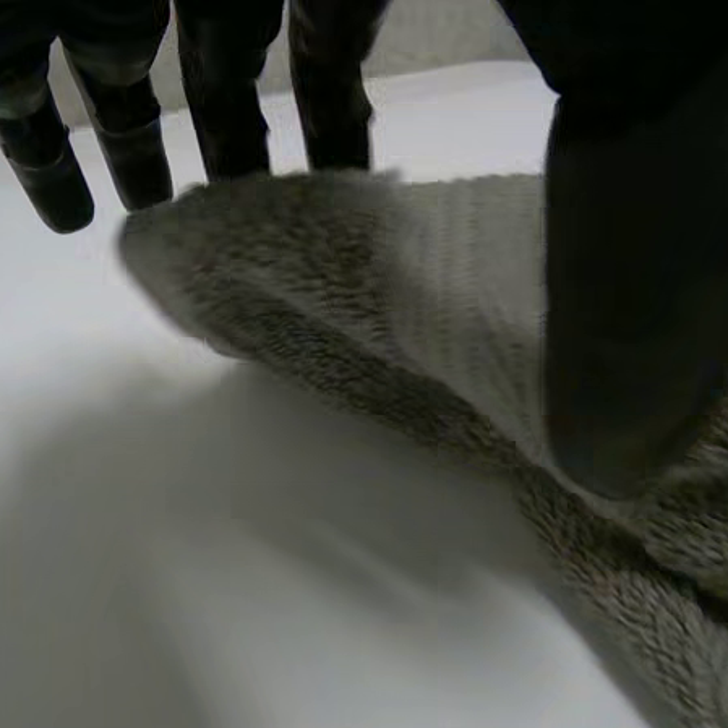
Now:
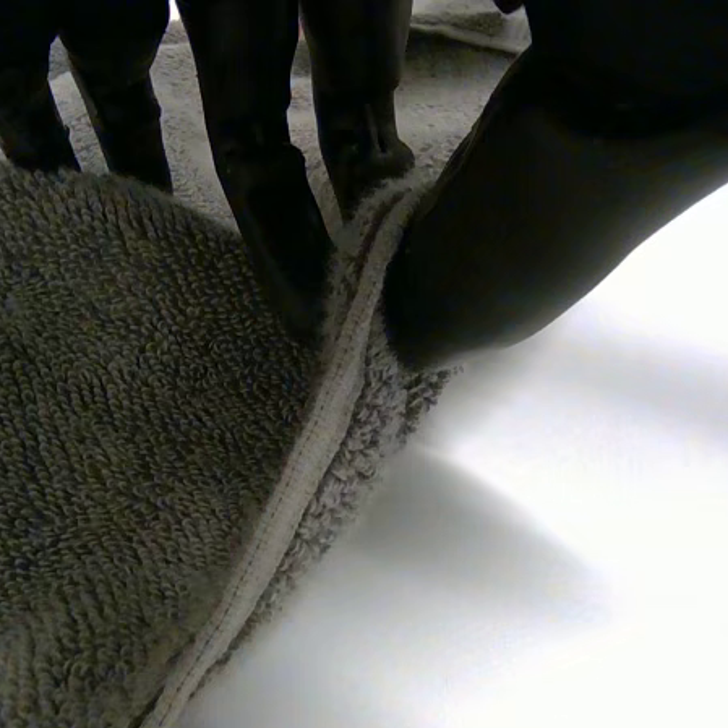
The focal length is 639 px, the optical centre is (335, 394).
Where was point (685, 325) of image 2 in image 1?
out of view
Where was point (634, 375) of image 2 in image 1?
out of view
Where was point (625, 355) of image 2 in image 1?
out of view
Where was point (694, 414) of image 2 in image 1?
out of view
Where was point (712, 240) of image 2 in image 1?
out of view
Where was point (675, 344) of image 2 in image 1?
out of view
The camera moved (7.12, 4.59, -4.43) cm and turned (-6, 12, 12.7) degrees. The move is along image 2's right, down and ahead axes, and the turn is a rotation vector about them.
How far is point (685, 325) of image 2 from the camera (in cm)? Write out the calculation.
Match in image 1: out of view, so can't triangulate
Depth by eye ≈ 18.1 cm
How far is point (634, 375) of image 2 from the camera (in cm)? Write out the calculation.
Match in image 1: out of view, so can't triangulate
Depth by eye ≈ 17.3 cm
